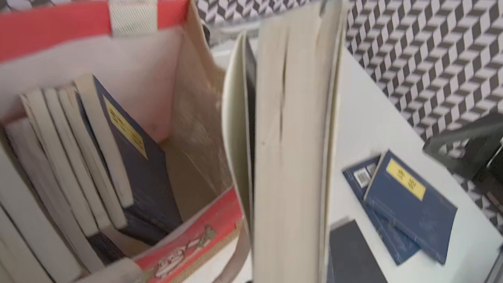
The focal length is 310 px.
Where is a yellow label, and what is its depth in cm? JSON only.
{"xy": [395, 169], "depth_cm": 63.8}
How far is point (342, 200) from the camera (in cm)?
58.3
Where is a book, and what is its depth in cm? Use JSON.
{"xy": [401, 196], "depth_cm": 60.2}
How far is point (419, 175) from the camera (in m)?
0.66
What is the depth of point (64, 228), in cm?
24.3
